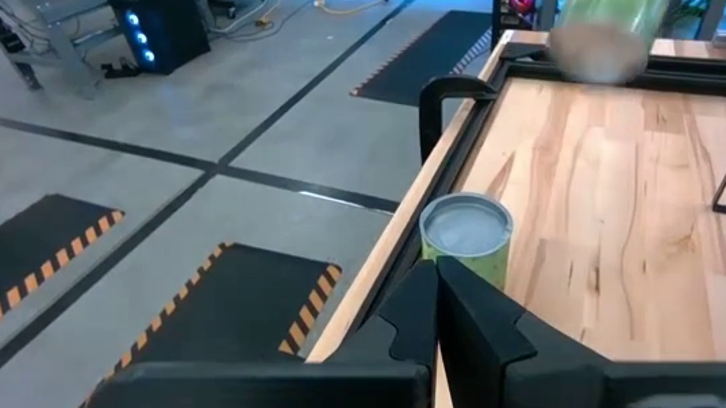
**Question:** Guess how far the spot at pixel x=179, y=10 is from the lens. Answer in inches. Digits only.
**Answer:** 116.0

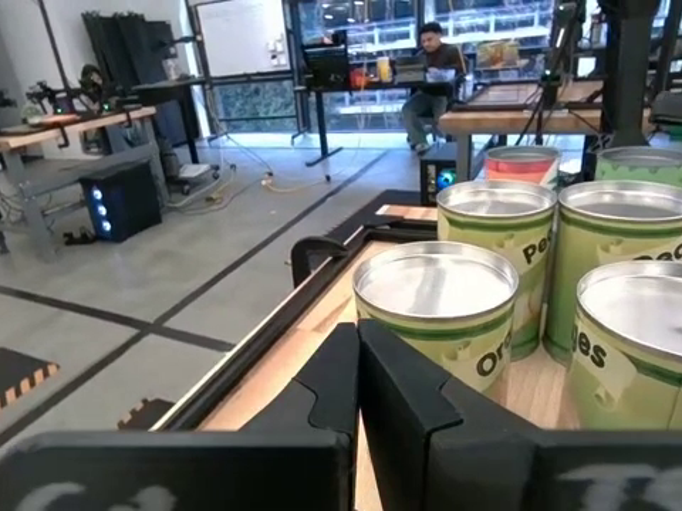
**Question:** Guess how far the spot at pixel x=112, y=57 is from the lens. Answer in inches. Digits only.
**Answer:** 150.3

